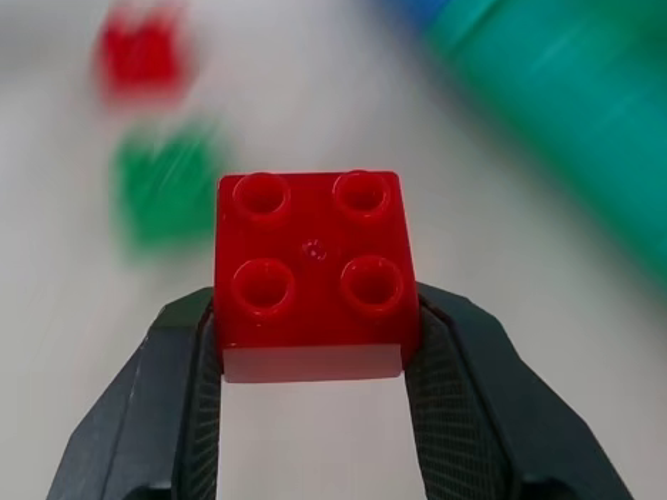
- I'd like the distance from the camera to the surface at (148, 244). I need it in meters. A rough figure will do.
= 0.18
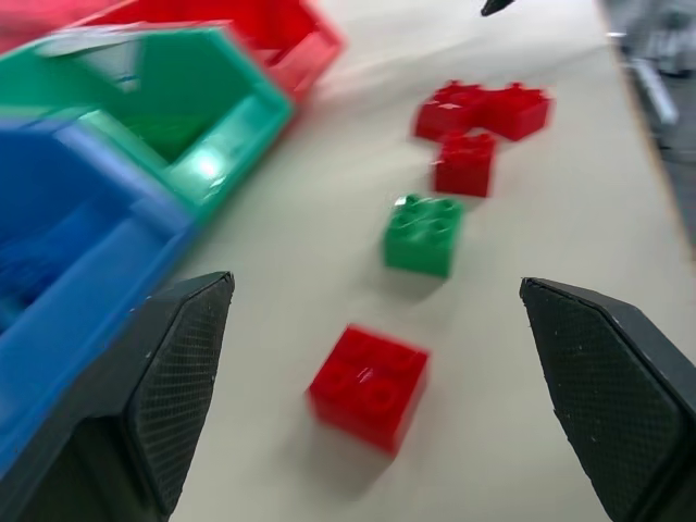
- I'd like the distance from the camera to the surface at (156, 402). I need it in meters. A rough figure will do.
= 0.06
